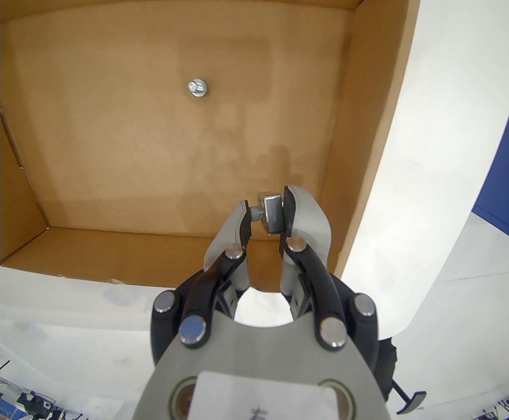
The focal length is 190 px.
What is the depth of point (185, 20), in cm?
12.5
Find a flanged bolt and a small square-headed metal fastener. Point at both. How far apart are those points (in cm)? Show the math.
Flanged bolt: pixel (197, 88), depth: about 13.6 cm
Small square-headed metal fastener: pixel (274, 210), depth: about 12.0 cm
Gap across the image: about 10.4 cm
Depth gap = 13.6 - 12.0 = 1.6 cm
Distance = sqrt(gap across the image^2 + depth gap^2) = sqrt(10.4^2 + 1.6^2) = 10.5 cm
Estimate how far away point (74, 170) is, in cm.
16.9
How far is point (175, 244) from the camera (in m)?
0.195
